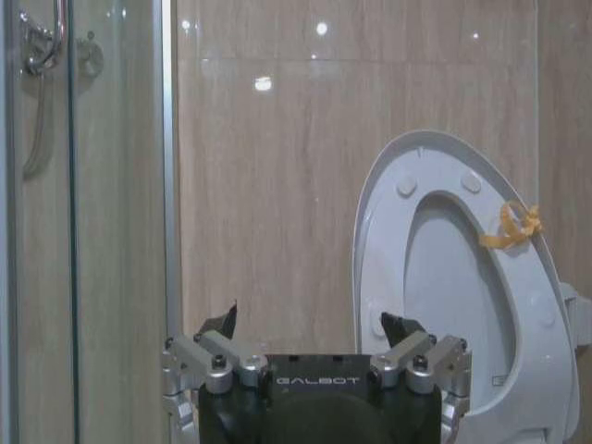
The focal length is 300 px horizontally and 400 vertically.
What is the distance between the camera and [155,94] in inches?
29.53

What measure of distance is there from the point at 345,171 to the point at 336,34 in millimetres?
297

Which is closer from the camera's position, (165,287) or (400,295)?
(400,295)

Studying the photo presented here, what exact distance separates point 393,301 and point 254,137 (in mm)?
501

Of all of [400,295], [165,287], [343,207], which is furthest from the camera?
[343,207]

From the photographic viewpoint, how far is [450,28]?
89.5cm

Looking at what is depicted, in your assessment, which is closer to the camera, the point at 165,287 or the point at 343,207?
the point at 165,287

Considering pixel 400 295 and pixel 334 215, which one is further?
pixel 334 215

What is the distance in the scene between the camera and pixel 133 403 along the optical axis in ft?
2.108

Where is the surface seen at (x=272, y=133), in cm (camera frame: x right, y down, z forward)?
(-6.8, -19.2, 83.0)

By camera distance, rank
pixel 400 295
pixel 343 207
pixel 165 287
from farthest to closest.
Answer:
pixel 343 207 > pixel 165 287 > pixel 400 295

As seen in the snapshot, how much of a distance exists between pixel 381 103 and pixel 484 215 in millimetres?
399

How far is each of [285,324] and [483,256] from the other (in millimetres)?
481

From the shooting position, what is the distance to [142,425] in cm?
67.9

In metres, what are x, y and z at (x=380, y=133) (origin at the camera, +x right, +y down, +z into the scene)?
(0.240, -0.200, 0.863)

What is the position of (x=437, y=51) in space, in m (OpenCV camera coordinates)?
(0.421, -0.392, 0.889)

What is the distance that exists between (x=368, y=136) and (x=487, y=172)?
0.330 metres

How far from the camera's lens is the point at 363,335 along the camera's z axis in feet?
1.641

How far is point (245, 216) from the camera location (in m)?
0.811

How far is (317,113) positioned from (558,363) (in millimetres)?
663

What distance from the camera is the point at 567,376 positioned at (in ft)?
1.679

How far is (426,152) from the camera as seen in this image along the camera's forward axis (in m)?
0.627

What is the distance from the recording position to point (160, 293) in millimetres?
736
